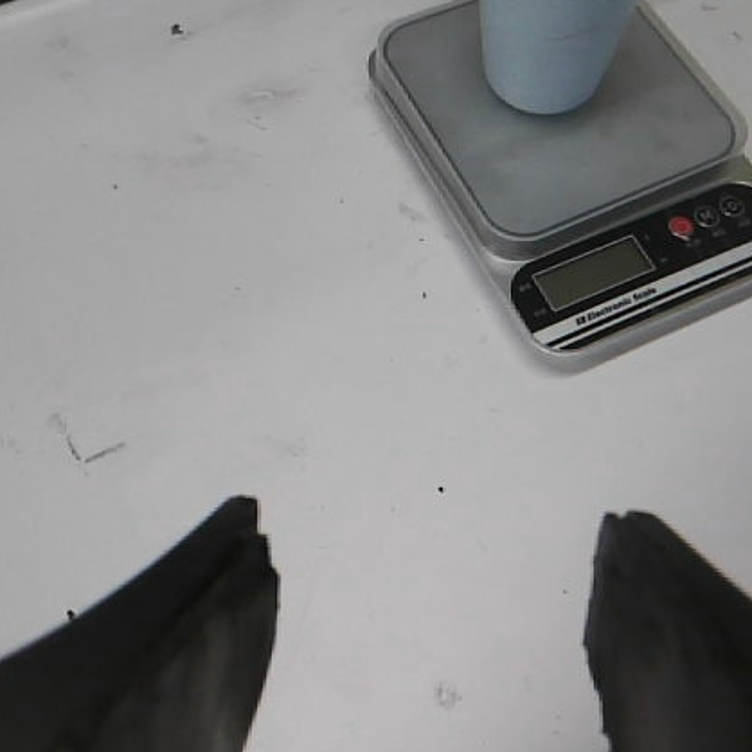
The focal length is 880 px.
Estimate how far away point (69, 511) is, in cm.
36.2
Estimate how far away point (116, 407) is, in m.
0.384
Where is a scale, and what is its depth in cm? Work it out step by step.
Location: (617, 216)
Edges: (460, 229), (707, 77)
Size in pixels = √((707 - 460)² + (229 - 77)²) = 290 px
Actual size ≈ 14.7 cm
Distance = focal length · actual size / size in pixels = 880 · 14.7 / 290 = 44.6 cm
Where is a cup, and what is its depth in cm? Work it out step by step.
Location: (549, 26)
Edges: (483, 44), (617, 44)
Size in pixels = 617 - 483 = 134 px
Actual size ≈ 5.9 cm
Distance = focal length · actual size / size in pixels = 880 · 5.9 / 134 = 38.7 cm
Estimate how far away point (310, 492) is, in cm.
37.0
